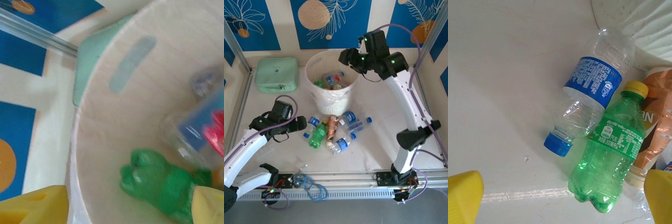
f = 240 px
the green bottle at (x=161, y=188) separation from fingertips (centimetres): 19.7
